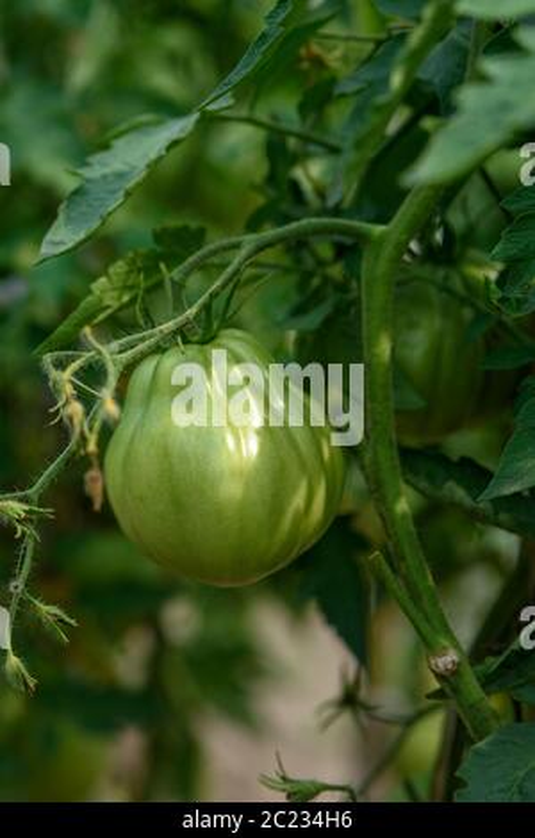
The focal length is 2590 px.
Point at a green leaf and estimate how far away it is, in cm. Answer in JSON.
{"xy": [127, 282], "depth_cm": 84.9}
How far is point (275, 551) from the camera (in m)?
0.793
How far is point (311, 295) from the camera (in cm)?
91.9
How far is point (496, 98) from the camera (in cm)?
61.3
